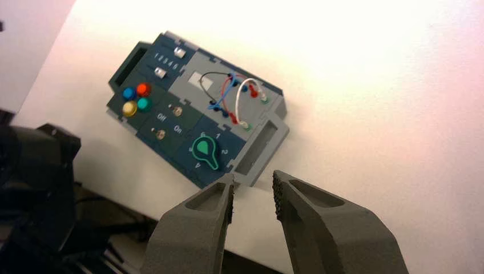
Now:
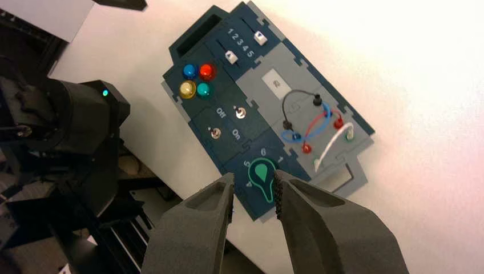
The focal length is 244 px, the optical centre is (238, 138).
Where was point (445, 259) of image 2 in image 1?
[377, 178]
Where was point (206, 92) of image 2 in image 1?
[145, 106]
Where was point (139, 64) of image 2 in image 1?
[87, 111]
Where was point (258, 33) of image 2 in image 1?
[176, 48]
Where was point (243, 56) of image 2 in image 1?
[170, 69]
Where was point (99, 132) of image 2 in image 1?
[51, 164]
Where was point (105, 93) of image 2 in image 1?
[54, 132]
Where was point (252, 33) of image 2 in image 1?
[173, 51]
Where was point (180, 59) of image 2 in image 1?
[119, 88]
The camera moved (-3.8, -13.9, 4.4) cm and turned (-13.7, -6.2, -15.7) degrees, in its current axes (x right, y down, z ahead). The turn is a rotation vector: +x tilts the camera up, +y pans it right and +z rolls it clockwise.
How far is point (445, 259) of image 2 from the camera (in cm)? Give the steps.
Same point in image 1: (377, 178)
Lens distortion: small
Without the rotation = (377, 178) rotated by (13.7, 6.2, 15.7) degrees = (400, 162)
Shift in y = 162 - 259 = -97 px
Pixels from centre = 162 - 138 = 24 px
Depth = (focal length * move down - pixels from centre * move ahead) / shift = (244 * (-13.9) - 24 * 4.4) / (-97) = (-3391.6 - 105.6) / (-97) = -3497.2 / (-97) = 36.1 cm
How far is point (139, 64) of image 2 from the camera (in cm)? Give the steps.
Same point in image 1: (87, 111)
Lens distortion: small
Without the rotation = (87, 111) rotated by (13.7, 6.2, 15.7) degrees = (132, 15)
Shift in y = 15 - 64 = -49 px
Pixels from centre = 15 - 138 = -123 px
Depth = (focal length * move down - pixels from centre * move ahead) / shift = (244 * (-13.9) - (-123) * 4.4) / (-49) = (-3391.6 - (-541.2)) / (-49) = -2850.4 / (-49) = 58.2 cm
